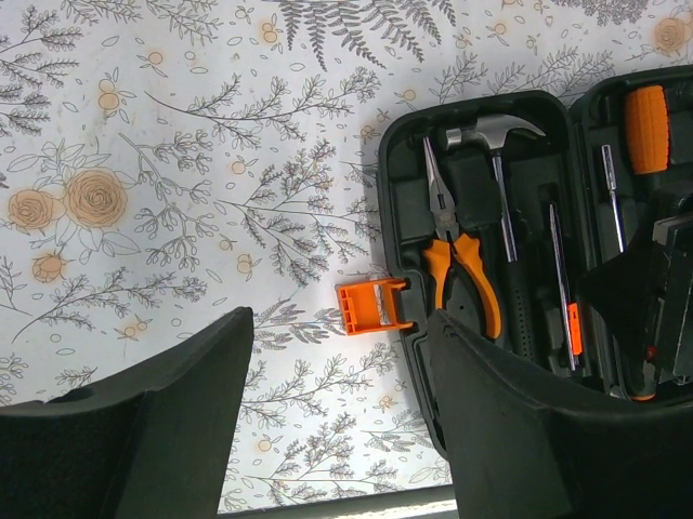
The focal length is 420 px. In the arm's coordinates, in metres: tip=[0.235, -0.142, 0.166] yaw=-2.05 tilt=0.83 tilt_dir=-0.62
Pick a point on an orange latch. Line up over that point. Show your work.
Orange latch: at (366, 303)
Spot straight below the gripper: (308, 279)
Offset right in the picture ≈ 0.041 m
Offset up in the picture ≈ -0.017 m
Picture right, in the arm's axes = (cos(yaw), sin(yaw)) = (cos(-2.05), sin(-2.05)) = (-0.461, -0.887)
Picture up, in the arm's axes = (-sin(yaw), cos(yaw)) = (0.887, -0.461)
Move = offset right × picture right + offset up × picture up = 0.041 × (-0.461, -0.887) + (-0.017) × (0.887, -0.461) = (-0.034, -0.029) m
New position = tip + move = (0.235, -0.142) + (-0.034, -0.029) = (0.201, -0.171) m
Distance to move = √((-0.034)² + (-0.029)²) = 0.045 m
Lined up already (within 0.02 m)? 0.045 ≥ 0.02, so no
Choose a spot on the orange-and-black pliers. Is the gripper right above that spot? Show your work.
Orange-and-black pliers: at (450, 243)
Spot straight below the gripper: (308, 279)
Offset right in the picture ≈ 0.098 m
Offset up in the picture ≈ 0.026 m
Picture right, in the arm's axes = (cos(yaw), sin(yaw)) = (cos(-2.05), sin(-2.05)) = (-0.461, -0.887)
Picture up, in the arm's axes = (-sin(yaw), cos(yaw)) = (0.887, -0.461)
Move = offset right × picture right + offset up × picture up = 0.098 × (-0.461, -0.887) + 0.026 × (0.887, -0.461) = (-0.022, -0.099) m
New position = tip + move = (0.235, -0.142) + (-0.022, -0.099) = (0.213, -0.241) m
Distance to move = √((-0.022)² + (-0.099)²) = 0.101 m
Lined up (within 0.02 m)? 0.101 ≥ 0.02, so no
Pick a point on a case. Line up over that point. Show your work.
Case: at (554, 168)
Spot straight below the gripper: (308, 279)
Offset right in the picture ≈ 0.172 m
Offset up in the picture ≈ 0.081 m
Picture right, in the arm's axes = (cos(yaw), sin(yaw)) = (cos(-2.05), sin(-2.05)) = (-0.461, -0.887)
Picture up, in the arm's axes = (-sin(yaw), cos(yaw)) = (0.887, -0.461)
Move = offset right × picture right + offset up × picture up = 0.172 × (-0.461, -0.887) + 0.081 × (0.887, -0.461) = (-0.007, -0.190) m
New position = tip + move = (0.235, -0.142) + (-0.007, -0.190) = (0.228, -0.332) m
Distance to move = √((-0.007)² + (-0.190)²) = 0.190 m
Lined up already (within 0.02 m)? 0.190 ≥ 0.02, so no
